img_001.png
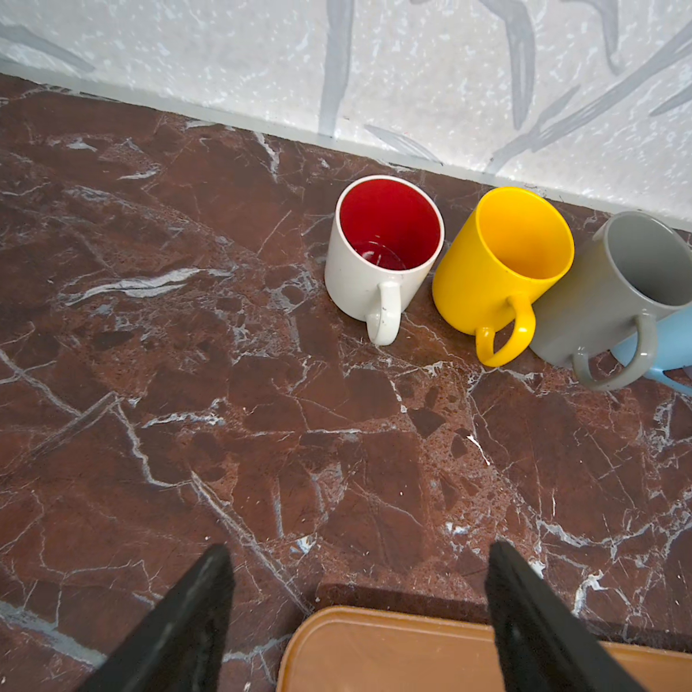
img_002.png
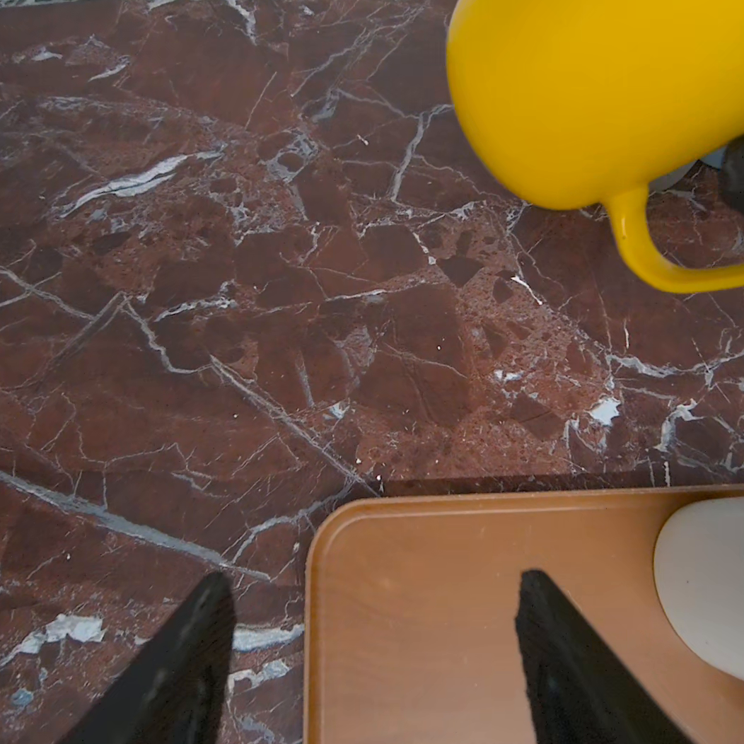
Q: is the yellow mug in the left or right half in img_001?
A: right
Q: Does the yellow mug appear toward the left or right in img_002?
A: right
